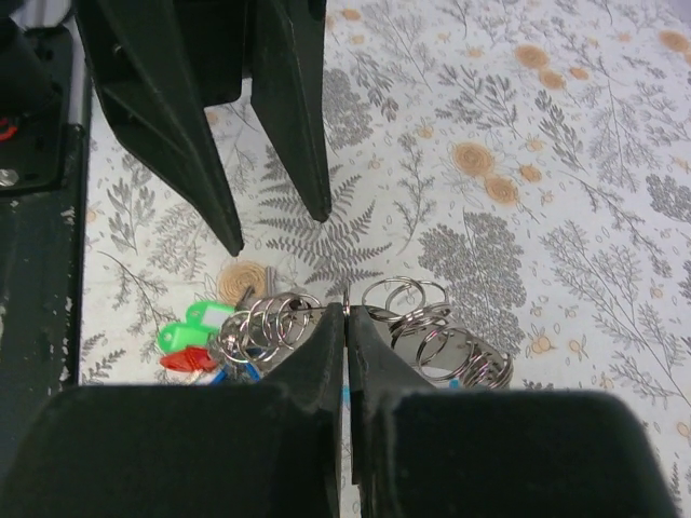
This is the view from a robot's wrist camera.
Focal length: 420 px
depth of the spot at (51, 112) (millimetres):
357
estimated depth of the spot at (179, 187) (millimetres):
170
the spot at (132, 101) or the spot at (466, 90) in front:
spot at (132, 101)
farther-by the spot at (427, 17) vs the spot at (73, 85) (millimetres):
104
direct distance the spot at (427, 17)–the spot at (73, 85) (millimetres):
379
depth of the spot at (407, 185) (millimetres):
370
